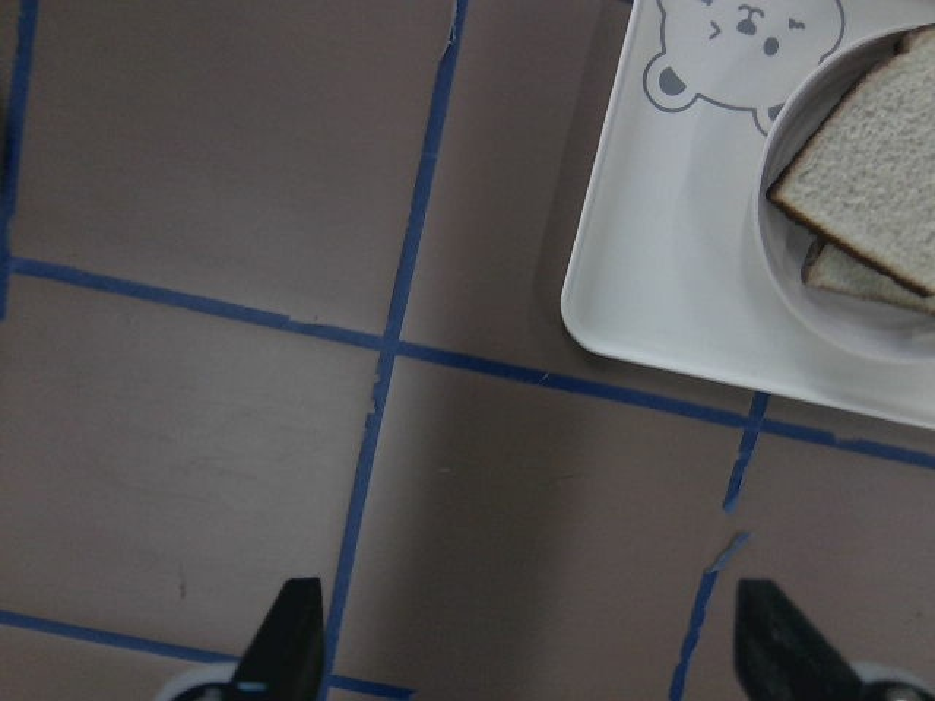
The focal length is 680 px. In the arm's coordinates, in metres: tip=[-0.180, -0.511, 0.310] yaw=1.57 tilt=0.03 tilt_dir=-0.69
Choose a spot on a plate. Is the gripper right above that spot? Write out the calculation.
Plate: at (871, 329)
Going straight down, the gripper lands at: (499, 375)
Gap right in the image ≈ 0.235 m
Gap up in the image ≈ 0.034 m
Image right, in the arm's axes = (cos(yaw), sin(yaw)) = (cos(1.57), sin(1.57)) = (0.001, 1.000)
Image up, in the arm's axes = (-sin(yaw), cos(yaw)) = (-1.000, 0.001)
Move = gap right * image right + gap up * image up = 0.235 * (0.001, 1.000) + 0.034 * (-1.000, 0.001) = (-0.034, 0.235) m
New position = tip + move = (-0.180, -0.511) + (-0.034, 0.235) = (-0.214, -0.276) m
Distance to move = sqrt((-0.034)^2 + 0.235^2) = 0.237 m
Lined up (within 0.02 m)? 0.237 >= 0.02, so no
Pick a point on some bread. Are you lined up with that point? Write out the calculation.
Bread: at (858, 186)
Going straight down, the gripper lands at: (499, 375)
Gap right in the image ≈ 0.204 m
Gap up in the image ≈ 0.120 m
Image right, in the arm's axes = (cos(yaw), sin(yaw)) = (cos(1.57), sin(1.57)) = (0.001, 1.000)
Image up, in the arm's axes = (-sin(yaw), cos(yaw)) = (-1.000, 0.001)
Move = gap right * image right + gap up * image up = 0.204 * (0.001, 1.000) + 0.120 * (-1.000, 0.001) = (-0.120, 0.204) m
New position = tip + move = (-0.180, -0.511) + (-0.120, 0.204) = (-0.300, -0.307) m
Distance to move = sqrt((-0.120)^2 + 0.204^2) = 0.237 m
Lined up (within 0.02 m)? 0.237 >= 0.02, so no
